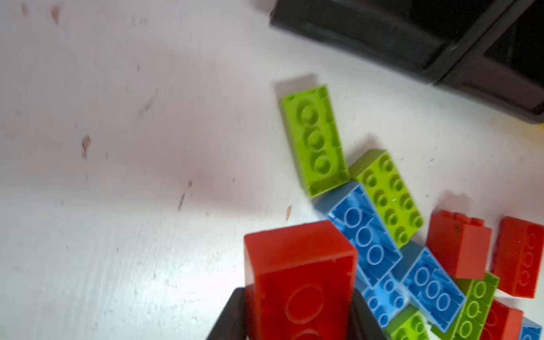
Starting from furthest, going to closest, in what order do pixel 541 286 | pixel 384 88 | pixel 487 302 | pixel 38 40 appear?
pixel 541 286 > pixel 487 302 > pixel 384 88 > pixel 38 40

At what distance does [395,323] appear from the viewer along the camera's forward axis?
0.218 meters

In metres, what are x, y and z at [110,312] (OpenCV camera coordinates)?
(-0.090, 0.074, 0.166)

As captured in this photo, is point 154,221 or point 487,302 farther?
point 487,302

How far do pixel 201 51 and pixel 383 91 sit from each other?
0.134m

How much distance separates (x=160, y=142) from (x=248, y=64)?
6.9 cm

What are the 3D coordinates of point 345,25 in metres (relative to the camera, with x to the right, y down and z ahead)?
(0.042, -0.077, 0.147)

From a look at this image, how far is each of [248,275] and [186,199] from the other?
0.097 metres

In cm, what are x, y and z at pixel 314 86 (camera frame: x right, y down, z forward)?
(3.1, -5.5, 18.4)

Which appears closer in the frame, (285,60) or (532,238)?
(285,60)

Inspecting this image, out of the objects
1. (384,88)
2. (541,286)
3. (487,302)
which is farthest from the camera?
(541,286)

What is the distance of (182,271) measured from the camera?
0.174 m

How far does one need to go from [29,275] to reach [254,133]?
137 millimetres

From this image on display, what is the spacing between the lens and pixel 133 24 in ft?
0.500

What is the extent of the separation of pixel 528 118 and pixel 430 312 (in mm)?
167

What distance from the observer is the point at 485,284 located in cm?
22.0

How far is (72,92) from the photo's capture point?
0.489 feet

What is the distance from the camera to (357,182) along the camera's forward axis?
0.582 ft

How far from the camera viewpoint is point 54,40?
0.474 feet

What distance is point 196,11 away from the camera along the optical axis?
160mm

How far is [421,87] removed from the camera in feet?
0.683

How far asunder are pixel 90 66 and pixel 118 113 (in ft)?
0.086

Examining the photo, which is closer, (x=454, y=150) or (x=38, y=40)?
(x=38, y=40)
